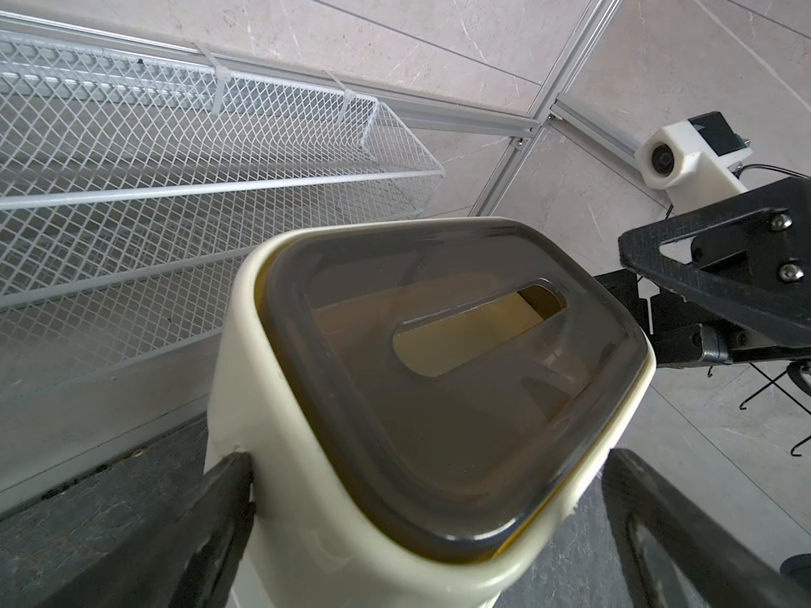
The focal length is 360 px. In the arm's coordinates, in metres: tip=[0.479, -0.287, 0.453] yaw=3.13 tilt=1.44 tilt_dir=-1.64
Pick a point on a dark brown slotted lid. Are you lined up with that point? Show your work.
Dark brown slotted lid: at (390, 398)
Where the gripper would land, going straight down: (431, 475)
Offset right in the picture ≈ -0.015 m
Offset up in the picture ≈ 0.013 m
Picture right, in the arm's axes = (cos(yaw), sin(yaw)) = (cos(3.13), sin(3.13)) = (-1.000, 0.012)
Picture up, in the arm's axes = (-sin(yaw), cos(yaw)) = (-0.012, -1.000)
Move = offset right * picture right + offset up * picture up = -0.015 * (-1.000, 0.012) + 0.013 * (-0.012, -1.000) = (0.015, -0.013) m
Goal = tip + move = (0.479, -0.287) + (0.015, -0.013) = (0.494, -0.300) m
Length of the move = sqrt(0.015^2 + (-0.013)^2) = 0.01985 m
Lined up (within 0.02 m)? 0.01985 < 0.02, so yes
